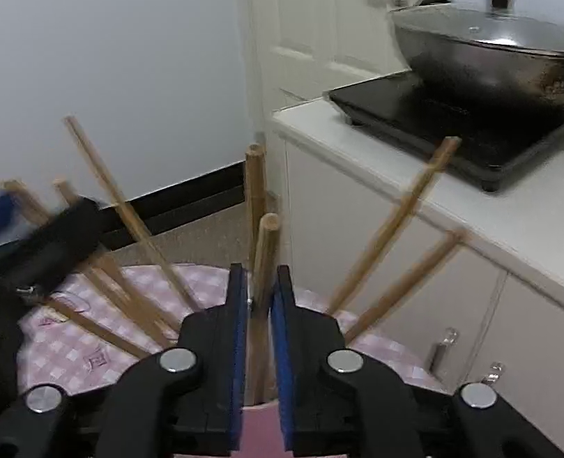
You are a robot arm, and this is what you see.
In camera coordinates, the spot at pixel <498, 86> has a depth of 43 cm.
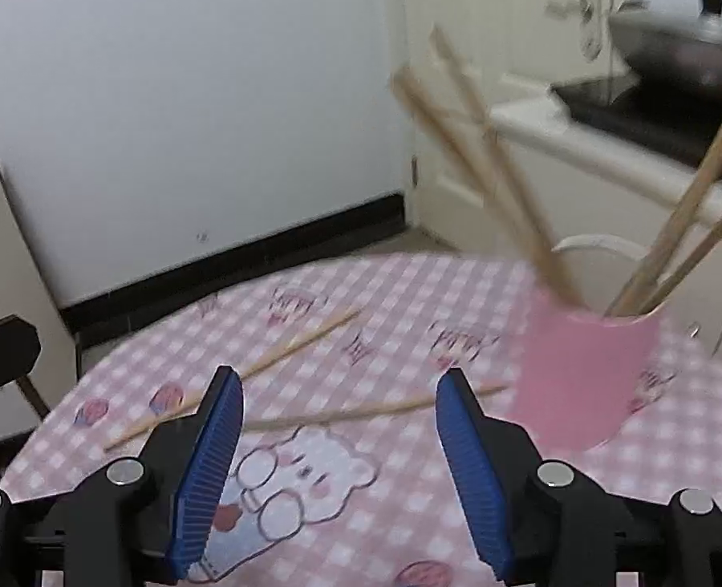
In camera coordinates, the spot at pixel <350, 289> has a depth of 46 cm.
